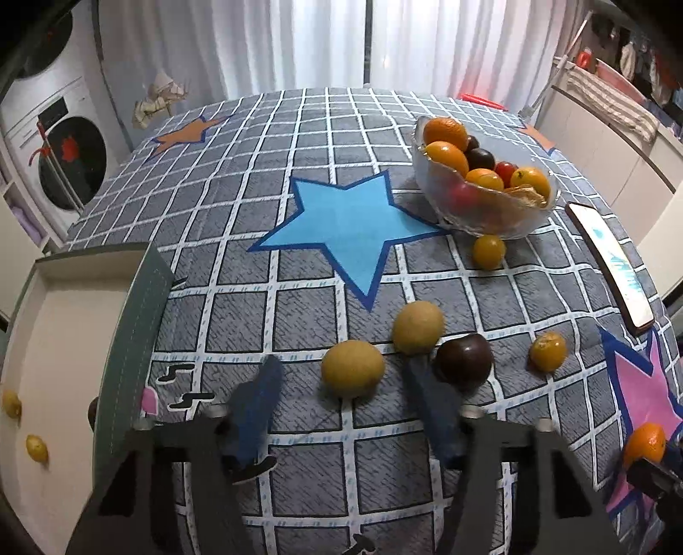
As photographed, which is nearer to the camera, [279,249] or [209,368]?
[209,368]

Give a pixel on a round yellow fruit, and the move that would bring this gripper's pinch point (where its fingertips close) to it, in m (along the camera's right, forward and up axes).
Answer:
(352, 373), offset (0.004, -0.028, 0.002)

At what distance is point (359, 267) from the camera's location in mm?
157

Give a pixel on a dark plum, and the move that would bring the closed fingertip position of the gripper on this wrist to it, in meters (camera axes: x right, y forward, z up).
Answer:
(463, 361), offset (0.054, -0.023, 0.003)

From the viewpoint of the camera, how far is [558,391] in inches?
4.32

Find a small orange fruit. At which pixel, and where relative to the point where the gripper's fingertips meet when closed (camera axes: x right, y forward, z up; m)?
[548,351], offset (0.112, -0.021, 0.002)

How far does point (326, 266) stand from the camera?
157 mm

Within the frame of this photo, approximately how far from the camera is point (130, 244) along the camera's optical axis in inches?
4.97

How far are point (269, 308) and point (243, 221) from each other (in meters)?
0.079

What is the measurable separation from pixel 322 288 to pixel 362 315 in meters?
0.028

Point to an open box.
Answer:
(55, 324)

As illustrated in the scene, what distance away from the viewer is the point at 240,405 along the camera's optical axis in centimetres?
8.0

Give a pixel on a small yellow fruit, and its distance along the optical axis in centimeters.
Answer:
[488, 252], 14.7 centimeters

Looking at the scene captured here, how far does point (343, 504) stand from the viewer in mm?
88

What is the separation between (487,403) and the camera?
0.365ft

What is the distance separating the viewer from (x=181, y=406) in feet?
0.355

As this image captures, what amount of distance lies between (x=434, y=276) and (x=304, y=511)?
14.6cm

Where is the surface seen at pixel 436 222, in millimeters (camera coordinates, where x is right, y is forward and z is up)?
(68, 181, 51)

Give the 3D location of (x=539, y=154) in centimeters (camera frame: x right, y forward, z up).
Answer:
(30.4, 28.3, 21.3)

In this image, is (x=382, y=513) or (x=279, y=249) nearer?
(x=382, y=513)

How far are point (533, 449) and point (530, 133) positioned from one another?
523 millimetres

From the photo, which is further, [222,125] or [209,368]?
[222,125]
